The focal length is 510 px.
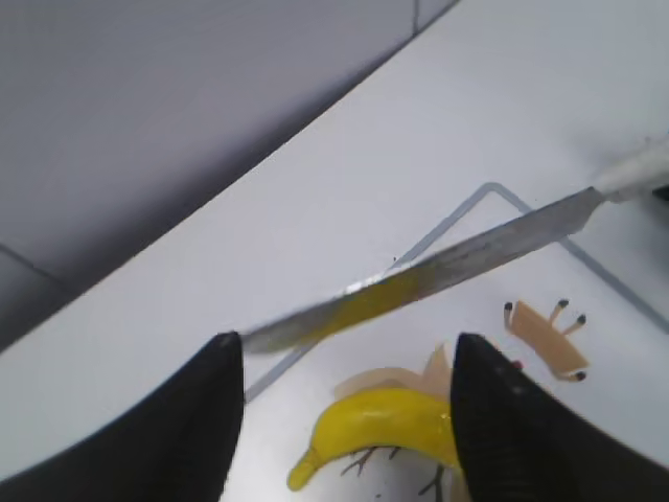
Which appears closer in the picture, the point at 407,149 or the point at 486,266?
the point at 486,266

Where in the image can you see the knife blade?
(450, 268)

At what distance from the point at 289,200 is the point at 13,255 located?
0.669 ft

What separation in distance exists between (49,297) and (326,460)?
0.264m

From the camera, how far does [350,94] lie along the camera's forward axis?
460mm

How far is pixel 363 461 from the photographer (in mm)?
335

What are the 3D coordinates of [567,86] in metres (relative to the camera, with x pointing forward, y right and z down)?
(0.451, 0.200, -0.130)

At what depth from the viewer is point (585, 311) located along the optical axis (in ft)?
1.216

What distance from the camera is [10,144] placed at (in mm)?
308

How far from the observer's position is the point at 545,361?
35.7cm

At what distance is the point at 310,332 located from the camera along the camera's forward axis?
14.69 inches

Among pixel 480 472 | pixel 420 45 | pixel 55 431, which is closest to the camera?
pixel 480 472

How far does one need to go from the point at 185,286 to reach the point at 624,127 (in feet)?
1.248

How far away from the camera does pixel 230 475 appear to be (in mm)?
336

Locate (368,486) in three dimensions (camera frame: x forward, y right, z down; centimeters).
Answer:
(33.0, 2.0, 16.0)

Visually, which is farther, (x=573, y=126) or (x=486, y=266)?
(x=573, y=126)

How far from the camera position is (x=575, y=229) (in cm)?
39.8

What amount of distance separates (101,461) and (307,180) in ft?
1.198

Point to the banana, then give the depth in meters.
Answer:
[388,428], 0.315 meters
